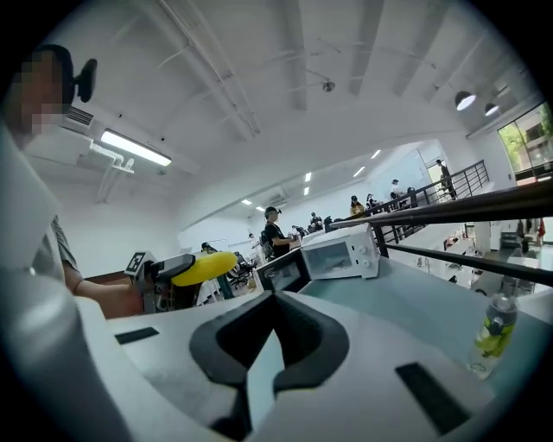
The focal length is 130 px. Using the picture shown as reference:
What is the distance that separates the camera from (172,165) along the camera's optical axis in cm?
222.8

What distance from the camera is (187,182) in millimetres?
2799

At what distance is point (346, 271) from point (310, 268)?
0.750ft

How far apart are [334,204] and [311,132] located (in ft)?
10.86

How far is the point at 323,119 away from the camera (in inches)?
89.57

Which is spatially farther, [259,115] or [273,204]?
[273,204]

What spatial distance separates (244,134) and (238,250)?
3.84m

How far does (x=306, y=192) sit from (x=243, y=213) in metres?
2.91

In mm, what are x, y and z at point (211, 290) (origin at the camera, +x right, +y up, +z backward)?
(-1580, -1594, -2751)

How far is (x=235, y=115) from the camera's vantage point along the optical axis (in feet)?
5.57

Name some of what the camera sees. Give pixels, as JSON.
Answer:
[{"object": "clear bottle", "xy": [490, 335]}]

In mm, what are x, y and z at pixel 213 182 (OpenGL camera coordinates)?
(-1393, 924, -2643)

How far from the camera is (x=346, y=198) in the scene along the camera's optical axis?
4924 millimetres

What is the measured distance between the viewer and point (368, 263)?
20.62 inches

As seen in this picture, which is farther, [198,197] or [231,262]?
[198,197]

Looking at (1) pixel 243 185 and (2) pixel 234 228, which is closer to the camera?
(1) pixel 243 185

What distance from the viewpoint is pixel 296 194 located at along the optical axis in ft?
17.07

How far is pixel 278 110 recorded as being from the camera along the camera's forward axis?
2.18 m
